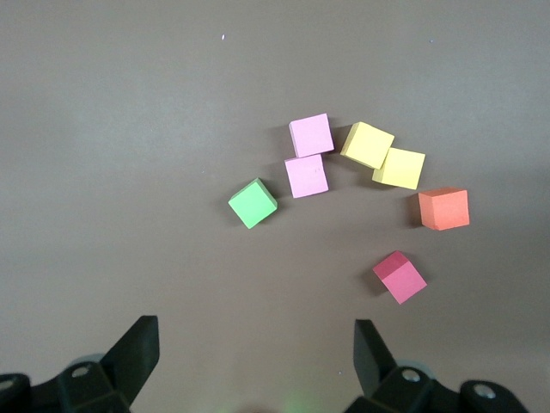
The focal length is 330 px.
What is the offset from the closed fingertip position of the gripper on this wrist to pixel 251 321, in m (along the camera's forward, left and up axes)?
(0.508, 0.043, -0.162)

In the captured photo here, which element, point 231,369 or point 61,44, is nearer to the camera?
point 61,44

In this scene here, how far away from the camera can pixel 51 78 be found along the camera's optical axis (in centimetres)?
58.9

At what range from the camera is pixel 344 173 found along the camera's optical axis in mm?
617

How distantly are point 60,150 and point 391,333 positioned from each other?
2.403 feet

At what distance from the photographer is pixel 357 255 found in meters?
0.645

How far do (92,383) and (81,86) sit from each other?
2.083 ft

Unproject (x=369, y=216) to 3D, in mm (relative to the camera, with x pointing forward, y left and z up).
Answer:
(632, -173, -12)

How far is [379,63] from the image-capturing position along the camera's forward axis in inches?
22.87

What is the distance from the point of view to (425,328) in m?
0.672

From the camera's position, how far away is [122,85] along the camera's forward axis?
0.589 m

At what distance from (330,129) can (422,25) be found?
9.19 inches

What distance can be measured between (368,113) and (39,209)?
64.4 cm

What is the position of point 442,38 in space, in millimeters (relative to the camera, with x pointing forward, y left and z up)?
(572, -285, 298)

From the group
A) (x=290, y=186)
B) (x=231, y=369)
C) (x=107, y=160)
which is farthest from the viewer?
(x=231, y=369)

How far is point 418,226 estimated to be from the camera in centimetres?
63.4

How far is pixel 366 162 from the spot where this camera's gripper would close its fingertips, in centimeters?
44.5

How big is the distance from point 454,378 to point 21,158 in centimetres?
96.2

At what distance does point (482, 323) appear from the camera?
0.670 meters

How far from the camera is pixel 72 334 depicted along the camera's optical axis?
68.0 centimetres

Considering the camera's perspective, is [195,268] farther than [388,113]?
Yes

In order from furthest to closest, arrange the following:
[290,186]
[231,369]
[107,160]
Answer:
[231,369] > [107,160] > [290,186]

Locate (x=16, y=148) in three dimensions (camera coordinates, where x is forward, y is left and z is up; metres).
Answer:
(0.611, 0.483, 0.114)

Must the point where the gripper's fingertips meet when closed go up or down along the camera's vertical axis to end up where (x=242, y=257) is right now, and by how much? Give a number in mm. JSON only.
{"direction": "down", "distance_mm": 30}

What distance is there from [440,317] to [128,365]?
687mm

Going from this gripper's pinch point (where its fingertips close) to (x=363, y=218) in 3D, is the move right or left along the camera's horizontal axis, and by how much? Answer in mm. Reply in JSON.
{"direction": "right", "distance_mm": 174}
